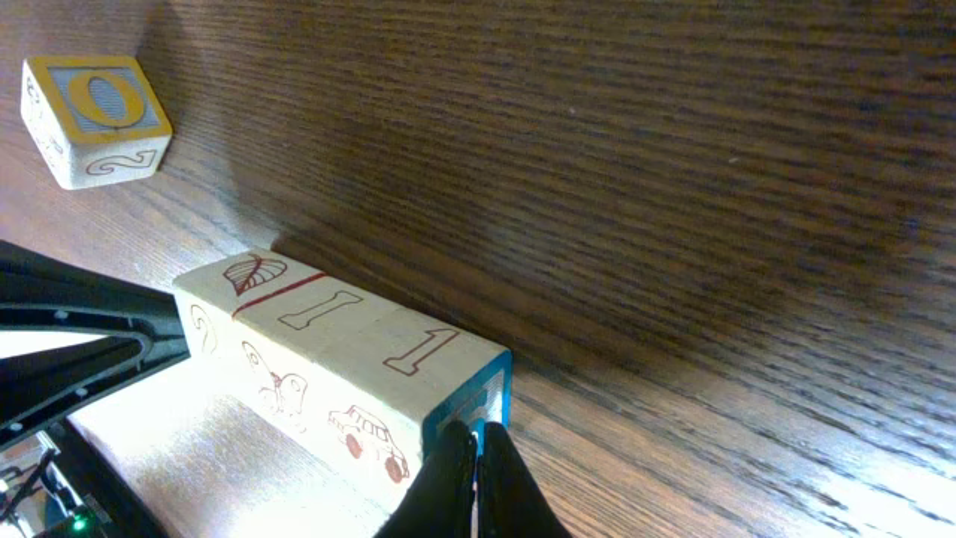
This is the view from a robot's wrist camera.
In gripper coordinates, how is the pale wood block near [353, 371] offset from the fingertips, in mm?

left 24 / up 12 / forward 8

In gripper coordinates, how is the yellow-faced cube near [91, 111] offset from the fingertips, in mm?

left 120 / up 53 / forward 85

